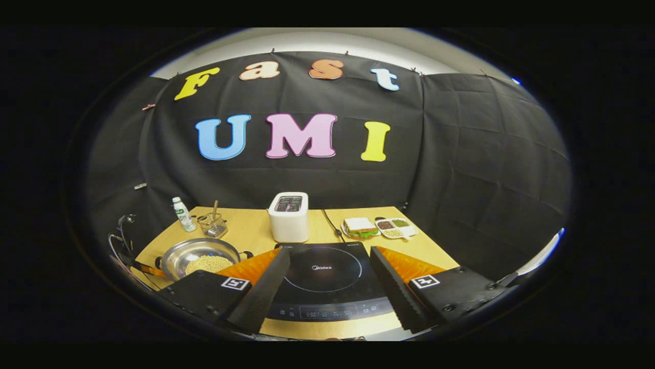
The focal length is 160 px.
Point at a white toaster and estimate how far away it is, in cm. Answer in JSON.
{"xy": [289, 217], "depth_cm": 44.5}
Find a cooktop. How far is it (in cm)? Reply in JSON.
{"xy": [322, 277], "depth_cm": 32.4}
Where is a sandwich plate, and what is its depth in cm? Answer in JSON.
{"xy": [361, 227], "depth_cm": 54.7}
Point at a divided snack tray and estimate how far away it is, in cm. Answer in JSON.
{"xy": [397, 227], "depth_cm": 58.1}
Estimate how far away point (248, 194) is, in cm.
74.7
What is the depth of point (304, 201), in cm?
54.4
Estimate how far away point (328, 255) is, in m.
0.41
